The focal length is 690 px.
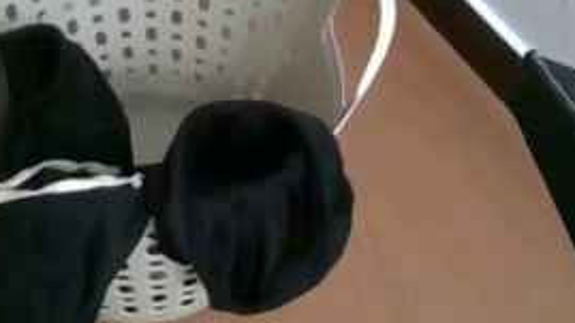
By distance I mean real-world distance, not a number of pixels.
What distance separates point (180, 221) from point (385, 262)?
45.8 centimetres

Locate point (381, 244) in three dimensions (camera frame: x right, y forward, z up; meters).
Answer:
(0.119, 0.927, -0.105)

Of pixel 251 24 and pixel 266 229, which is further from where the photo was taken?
pixel 251 24

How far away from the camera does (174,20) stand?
2.785 feet

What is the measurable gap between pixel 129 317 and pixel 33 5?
14.41 inches

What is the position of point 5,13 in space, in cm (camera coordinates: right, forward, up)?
(-30.5, 71.9, 16.0)

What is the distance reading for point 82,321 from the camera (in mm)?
497

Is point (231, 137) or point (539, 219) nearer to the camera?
point (231, 137)

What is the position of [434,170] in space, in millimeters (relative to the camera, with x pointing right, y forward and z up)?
(203, 1003, -9)

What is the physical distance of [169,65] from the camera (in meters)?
0.905

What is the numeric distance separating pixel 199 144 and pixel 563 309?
585mm

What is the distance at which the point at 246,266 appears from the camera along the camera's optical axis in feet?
1.839

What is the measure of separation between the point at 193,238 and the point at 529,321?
54.1 cm

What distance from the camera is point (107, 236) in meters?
0.498

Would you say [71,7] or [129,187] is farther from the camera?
[71,7]

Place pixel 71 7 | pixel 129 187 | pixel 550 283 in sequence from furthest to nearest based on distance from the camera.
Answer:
pixel 550 283, pixel 71 7, pixel 129 187

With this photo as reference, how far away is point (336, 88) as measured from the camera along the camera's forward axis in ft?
2.172

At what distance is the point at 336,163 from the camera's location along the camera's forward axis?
21.47 inches

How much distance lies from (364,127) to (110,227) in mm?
587

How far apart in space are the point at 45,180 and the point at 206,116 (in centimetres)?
13.2

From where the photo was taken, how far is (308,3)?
73.6 cm

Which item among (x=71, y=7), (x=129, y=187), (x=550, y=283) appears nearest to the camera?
(x=129, y=187)

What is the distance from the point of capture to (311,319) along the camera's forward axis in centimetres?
86.0
